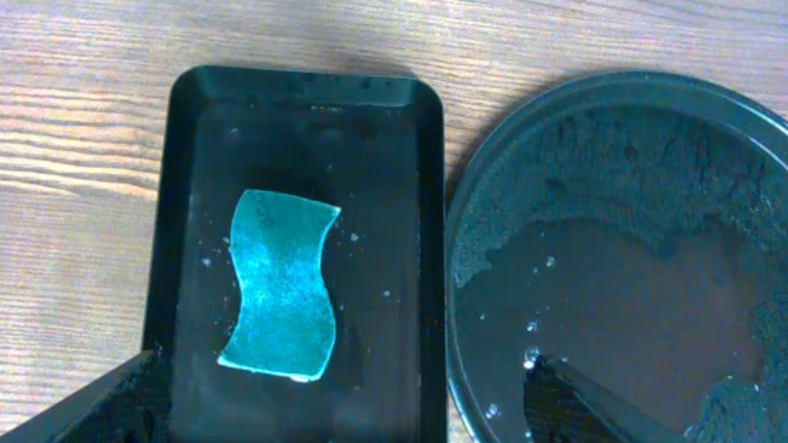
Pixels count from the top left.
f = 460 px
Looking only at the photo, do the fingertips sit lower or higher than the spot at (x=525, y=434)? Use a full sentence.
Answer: In the photo, the fingertips appear higher than the spot at (x=525, y=434).
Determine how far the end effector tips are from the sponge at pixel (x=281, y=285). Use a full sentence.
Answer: The distance from the fingertips to the sponge at pixel (x=281, y=285) is 206 mm.
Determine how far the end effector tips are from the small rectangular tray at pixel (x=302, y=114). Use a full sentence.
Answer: The distance from the fingertips to the small rectangular tray at pixel (x=302, y=114) is 282 mm.
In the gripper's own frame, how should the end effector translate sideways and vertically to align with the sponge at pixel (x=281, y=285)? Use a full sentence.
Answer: To line the gripper up with the sponge at pixel (x=281, y=285) in its own frame, it should move 42 mm to the left and 99 mm down.
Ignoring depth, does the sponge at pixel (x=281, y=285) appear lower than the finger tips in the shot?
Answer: No.
